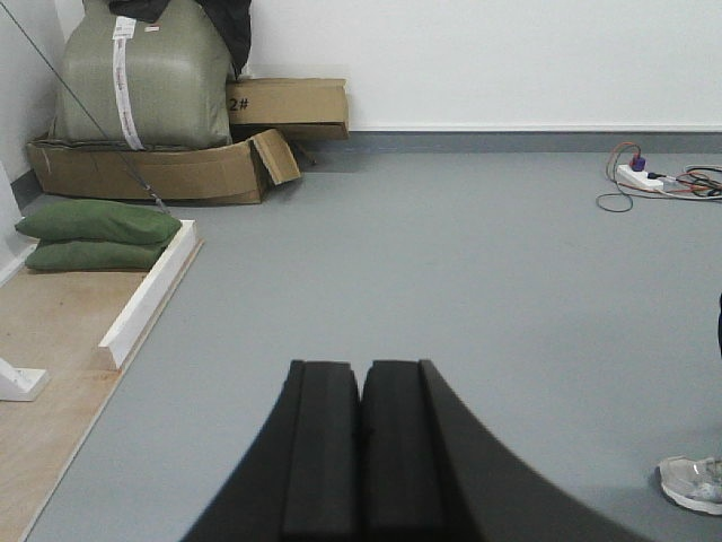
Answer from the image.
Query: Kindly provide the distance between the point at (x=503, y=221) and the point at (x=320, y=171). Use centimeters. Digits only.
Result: 86.9
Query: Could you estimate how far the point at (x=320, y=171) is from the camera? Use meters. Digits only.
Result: 2.512
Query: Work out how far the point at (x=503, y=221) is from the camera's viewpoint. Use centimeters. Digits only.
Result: 207.1
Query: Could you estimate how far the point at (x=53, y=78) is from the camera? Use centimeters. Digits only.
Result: 241.7
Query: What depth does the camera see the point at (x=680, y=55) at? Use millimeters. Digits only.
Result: 2356
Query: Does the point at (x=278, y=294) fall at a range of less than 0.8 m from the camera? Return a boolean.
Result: False
